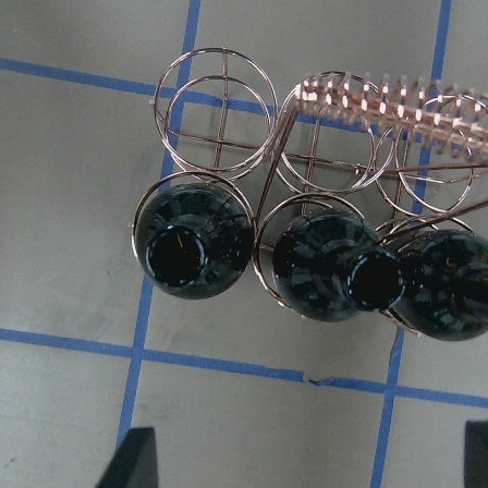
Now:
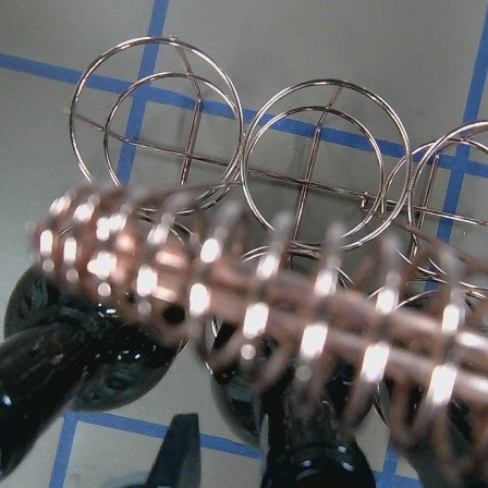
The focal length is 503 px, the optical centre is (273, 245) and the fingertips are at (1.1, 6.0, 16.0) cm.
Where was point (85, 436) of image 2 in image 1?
[149, 371]
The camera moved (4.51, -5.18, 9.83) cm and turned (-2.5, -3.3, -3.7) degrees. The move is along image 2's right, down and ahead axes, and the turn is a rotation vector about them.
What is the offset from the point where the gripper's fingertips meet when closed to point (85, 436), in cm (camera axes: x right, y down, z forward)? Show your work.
In image 1: (149, 371)
Lens distortion: small
Corrected for the turn = (149, 371) rotated by (2.5, 3.3, 3.7) degrees = (173, 339)
Parallax in y = 339 − 436 = -97 px
Pixels from centre = 339 − 245 = 94 px
Depth = (focal length × move down − pixels from centre × move ahead) ÷ parallax = (503 × (-5.18) − 94 × 9.83) ÷ (-97) = (-2605.54 − 924.02) ÷ (-97) = -3529.56 ÷ (-97) = 36.4 cm
Right of the camera = (x − centre x) × depth ÷ focal length = (85 − 273) × 36.4 ÷ 503 = -13.6 cm
Down from the camera = (y − centre y) × depth ÷ focal length = (436 − 245) × 36.4 ÷ 503 = 13.8 cm
From the fingertips = (right, down, depth) − fingertips = (-13.6, 13.8, 36.4) − (1.1, 6.0, 16.0) = (-14.7, 7.8, 20.4) cm
Between the fingers? no
